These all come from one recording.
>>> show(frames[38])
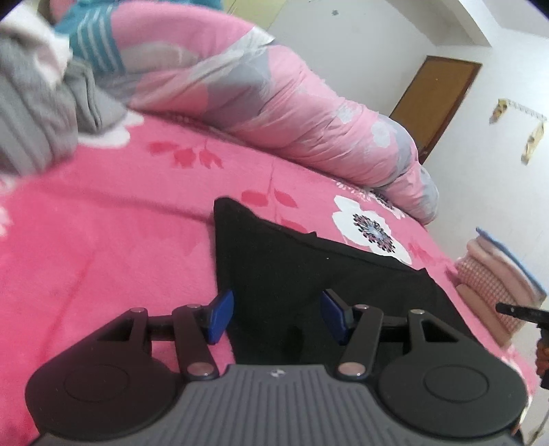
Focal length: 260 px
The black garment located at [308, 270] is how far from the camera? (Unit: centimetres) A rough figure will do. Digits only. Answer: 28
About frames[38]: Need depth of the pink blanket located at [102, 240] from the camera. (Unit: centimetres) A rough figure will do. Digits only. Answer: 16
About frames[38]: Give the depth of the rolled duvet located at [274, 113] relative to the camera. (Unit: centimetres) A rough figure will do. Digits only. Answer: 50
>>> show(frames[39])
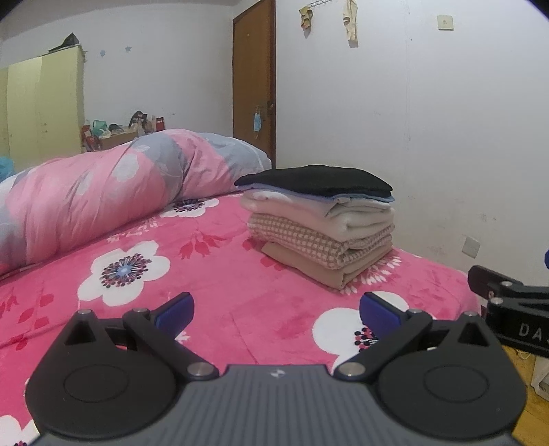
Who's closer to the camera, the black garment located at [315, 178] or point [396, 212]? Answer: black garment located at [315, 178]
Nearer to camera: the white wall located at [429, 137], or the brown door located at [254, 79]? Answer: white wall
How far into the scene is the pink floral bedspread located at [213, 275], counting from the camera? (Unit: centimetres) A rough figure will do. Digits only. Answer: 53
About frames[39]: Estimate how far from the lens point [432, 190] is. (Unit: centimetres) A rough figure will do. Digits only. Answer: 109
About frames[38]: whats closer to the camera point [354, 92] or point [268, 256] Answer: point [268, 256]
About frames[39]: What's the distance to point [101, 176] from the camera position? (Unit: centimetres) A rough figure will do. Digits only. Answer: 64
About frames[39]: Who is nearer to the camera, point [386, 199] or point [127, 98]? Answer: point [386, 199]
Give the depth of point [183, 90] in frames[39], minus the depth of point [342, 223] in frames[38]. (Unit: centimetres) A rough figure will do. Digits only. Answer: 167
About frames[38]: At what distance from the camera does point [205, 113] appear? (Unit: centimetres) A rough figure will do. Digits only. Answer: 47
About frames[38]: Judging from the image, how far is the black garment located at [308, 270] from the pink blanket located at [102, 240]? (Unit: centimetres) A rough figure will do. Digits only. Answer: 21
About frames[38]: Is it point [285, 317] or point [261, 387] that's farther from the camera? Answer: point [285, 317]
